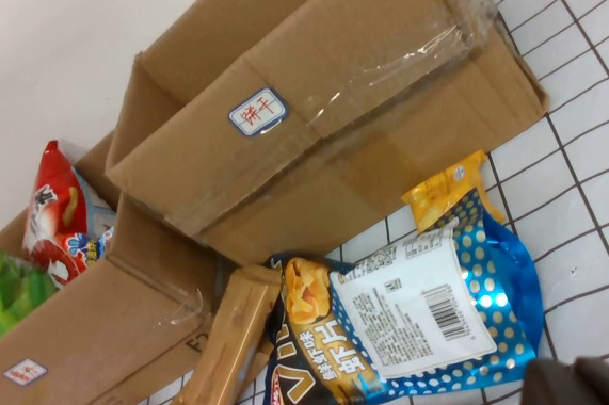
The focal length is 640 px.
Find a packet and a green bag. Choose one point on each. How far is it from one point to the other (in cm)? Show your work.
Packet: pixel (69, 224), depth ~ 60.0 cm
Green bag: pixel (10, 288), depth ~ 59.9 cm
Offset across the image ~ 8.0 cm
Depth offset = 60.0 - 59.9 = 0.1 cm
Straight-line distance = sqrt(offset across the image**2 + depth offset**2) = sqrt(8.0**2 + 0.1**2) = 8.0 cm
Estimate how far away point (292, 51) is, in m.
0.41
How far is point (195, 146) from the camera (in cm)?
45.3
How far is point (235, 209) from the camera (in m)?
0.50
